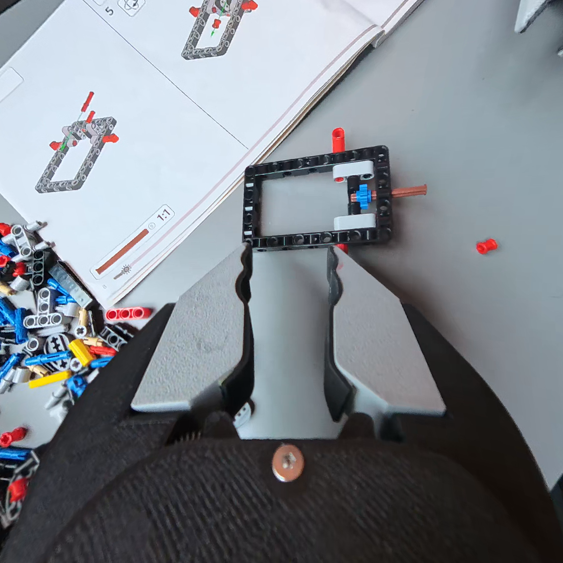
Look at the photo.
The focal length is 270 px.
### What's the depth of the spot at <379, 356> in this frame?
It's roughly 7.4 cm from the lens.

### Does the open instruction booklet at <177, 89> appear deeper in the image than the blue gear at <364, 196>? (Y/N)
Y

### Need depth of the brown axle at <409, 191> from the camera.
Roughly 14.5 cm.

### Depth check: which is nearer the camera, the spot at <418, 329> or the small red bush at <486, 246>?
The spot at <418, 329>, I think.

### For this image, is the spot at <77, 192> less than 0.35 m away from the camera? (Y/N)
Y

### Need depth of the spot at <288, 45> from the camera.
The depth is 18.5 cm.

